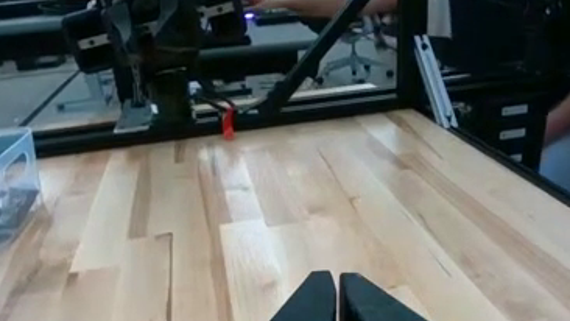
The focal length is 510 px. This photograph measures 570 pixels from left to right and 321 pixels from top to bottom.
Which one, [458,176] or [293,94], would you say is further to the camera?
[293,94]

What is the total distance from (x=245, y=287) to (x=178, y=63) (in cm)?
40.9

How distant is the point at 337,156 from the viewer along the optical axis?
0.617 m

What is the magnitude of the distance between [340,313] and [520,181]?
483 mm

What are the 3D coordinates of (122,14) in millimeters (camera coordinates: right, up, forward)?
(-163, 144, 520)

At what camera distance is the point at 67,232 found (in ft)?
1.599

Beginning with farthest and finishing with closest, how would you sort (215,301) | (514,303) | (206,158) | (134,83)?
(134,83), (206,158), (215,301), (514,303)

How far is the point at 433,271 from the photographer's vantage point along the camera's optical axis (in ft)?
1.245

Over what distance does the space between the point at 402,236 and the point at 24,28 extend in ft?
2.936

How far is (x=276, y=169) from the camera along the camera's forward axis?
60.0cm

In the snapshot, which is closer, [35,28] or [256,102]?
[256,102]

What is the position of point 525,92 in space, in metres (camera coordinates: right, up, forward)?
(0.381, 0.106, 0.804)

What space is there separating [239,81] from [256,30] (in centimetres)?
20.2

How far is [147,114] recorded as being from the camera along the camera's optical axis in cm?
76.9

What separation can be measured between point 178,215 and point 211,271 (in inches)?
4.55

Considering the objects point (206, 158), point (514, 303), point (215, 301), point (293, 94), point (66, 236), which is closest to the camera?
point (514, 303)

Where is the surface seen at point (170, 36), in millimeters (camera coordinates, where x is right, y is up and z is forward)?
(-114, 122, 514)

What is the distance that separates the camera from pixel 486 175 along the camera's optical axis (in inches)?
20.98

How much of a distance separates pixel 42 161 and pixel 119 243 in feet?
0.988

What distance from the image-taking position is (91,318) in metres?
0.360

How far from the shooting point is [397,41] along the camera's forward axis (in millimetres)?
757

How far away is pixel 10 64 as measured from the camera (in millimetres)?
1036

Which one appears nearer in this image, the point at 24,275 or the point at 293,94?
the point at 24,275
